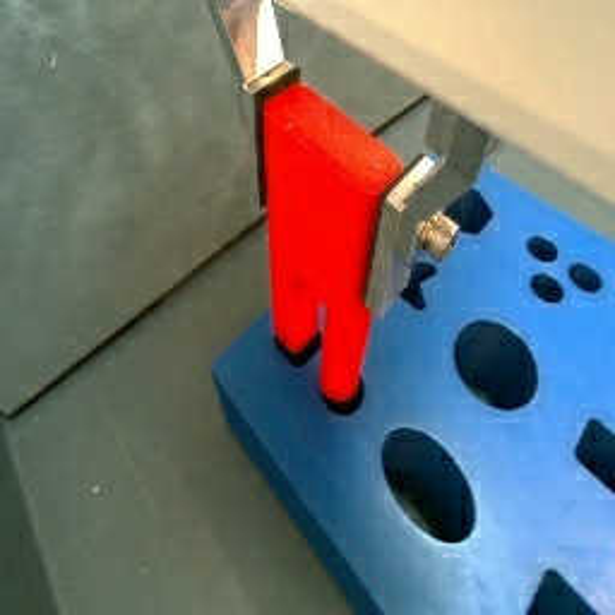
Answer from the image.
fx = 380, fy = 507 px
In this photo, of pixel 431,529 and pixel 128,20, the more distant one is pixel 128,20.
The distance from the camera to pixel 467,289 is 22.7 cm.
In this image, the depth of pixel 325,361 is roughly 17.4 cm.
The segment joining pixel 128,20 and pixel 467,289 has a length of 27.9 cm.
Of pixel 239,546 and pixel 200,272, the lower depth value goes to pixel 239,546.
From pixel 239,546 to pixel 200,272 it is 16.8 cm.
Looking through the camera, pixel 25,70 is about 24.7 cm away.
